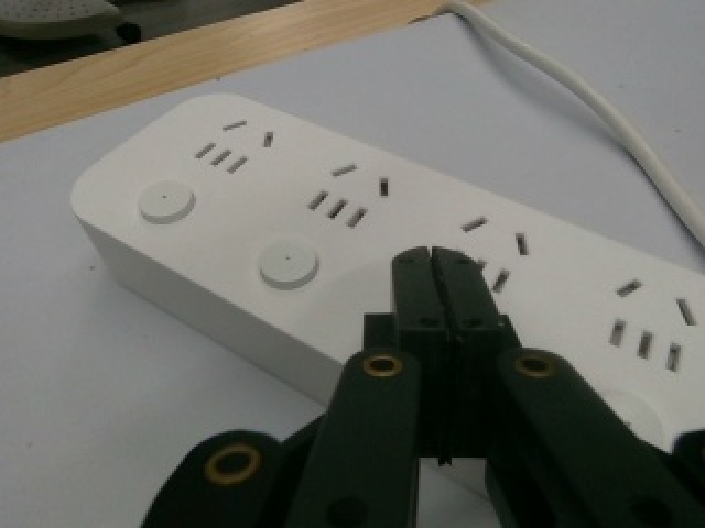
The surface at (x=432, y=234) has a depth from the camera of 13 cm.
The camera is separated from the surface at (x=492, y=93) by 22 cm.
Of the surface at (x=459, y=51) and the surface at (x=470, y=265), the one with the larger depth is the surface at (x=459, y=51).
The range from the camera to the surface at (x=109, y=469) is 12 cm.
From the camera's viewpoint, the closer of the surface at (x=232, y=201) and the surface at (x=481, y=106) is the surface at (x=232, y=201).
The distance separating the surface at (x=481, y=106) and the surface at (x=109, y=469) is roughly 19 cm.
